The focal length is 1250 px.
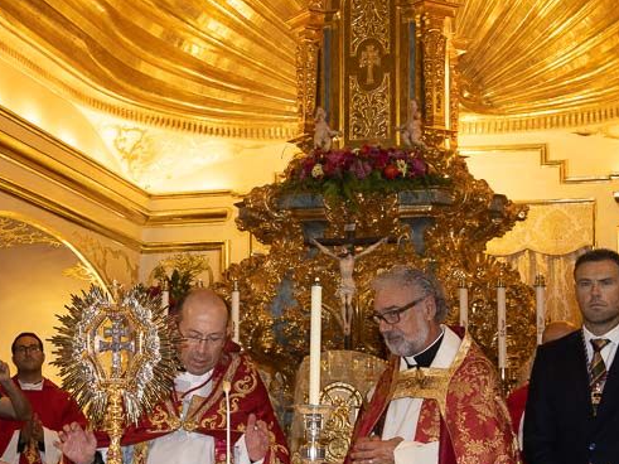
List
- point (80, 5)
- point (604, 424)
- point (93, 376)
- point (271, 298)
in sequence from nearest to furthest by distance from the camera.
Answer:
point (93, 376) < point (604, 424) < point (271, 298) < point (80, 5)

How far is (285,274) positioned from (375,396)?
5.12 metres

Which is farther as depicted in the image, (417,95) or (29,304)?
(29,304)

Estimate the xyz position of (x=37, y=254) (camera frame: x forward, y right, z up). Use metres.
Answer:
(11.48, -2.53, -0.20)

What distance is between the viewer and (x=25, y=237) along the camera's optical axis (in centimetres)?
1086

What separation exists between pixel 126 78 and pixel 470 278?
542 cm

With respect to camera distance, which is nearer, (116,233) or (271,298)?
(271,298)

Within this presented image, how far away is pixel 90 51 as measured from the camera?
12.3m

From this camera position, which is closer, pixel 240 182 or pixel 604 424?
pixel 604 424

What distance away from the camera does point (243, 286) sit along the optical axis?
948cm

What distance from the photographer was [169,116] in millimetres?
13490

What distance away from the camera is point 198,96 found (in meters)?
13.5

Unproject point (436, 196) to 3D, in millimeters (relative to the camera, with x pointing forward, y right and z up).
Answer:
(9233, 907, 253)

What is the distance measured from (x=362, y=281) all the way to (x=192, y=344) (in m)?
5.26

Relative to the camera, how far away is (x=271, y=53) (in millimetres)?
13347

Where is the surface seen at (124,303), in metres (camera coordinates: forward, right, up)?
(3.49, -0.52, -0.20)

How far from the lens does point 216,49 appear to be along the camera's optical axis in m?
13.3

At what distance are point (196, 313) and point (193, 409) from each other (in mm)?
301

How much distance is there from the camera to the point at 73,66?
12.3 meters

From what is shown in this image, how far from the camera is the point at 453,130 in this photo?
10.0 meters

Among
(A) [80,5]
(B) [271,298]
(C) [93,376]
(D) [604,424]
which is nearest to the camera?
(C) [93,376]

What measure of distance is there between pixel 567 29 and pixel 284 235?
4.63 meters

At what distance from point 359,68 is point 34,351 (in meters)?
3.62
